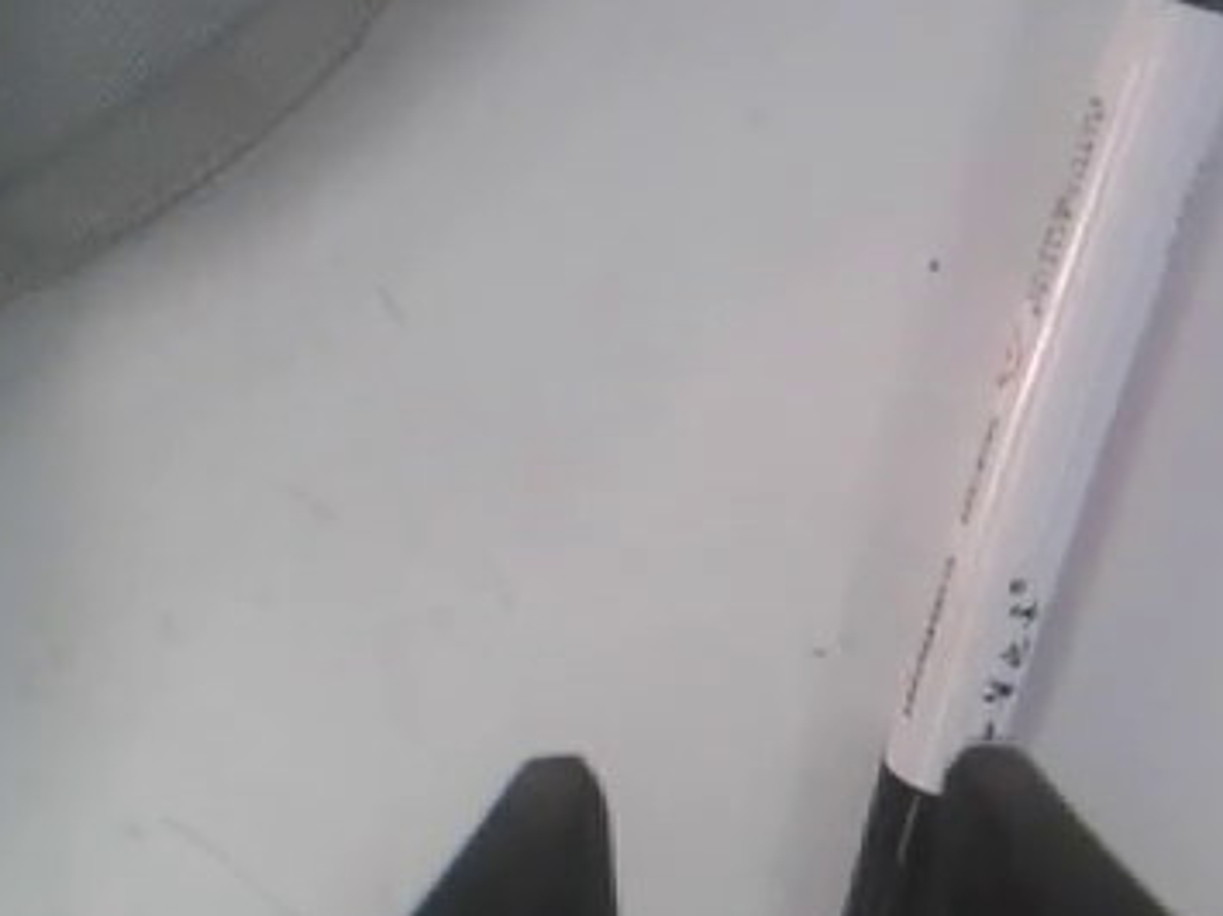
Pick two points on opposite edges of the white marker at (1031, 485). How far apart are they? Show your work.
True span ~ 1.5 cm
Opposite edges: (973, 466), (1084, 504)
Apparent span = sqrt((1084 - 973)**2 + (504 - 466)**2) = 117 px
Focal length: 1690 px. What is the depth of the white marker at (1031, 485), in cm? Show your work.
Distance from the camera = focal length * true span / apparent span = 1690 * 1.5 / 117 = 21.7 cm
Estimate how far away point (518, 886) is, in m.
0.097
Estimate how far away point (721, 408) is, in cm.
22.3
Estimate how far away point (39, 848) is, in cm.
25.5
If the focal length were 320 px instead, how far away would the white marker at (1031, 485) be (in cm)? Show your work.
Distance from the camera = focal length * true span / apparent span = 320 * 1.5 / 117 = 4.1 cm
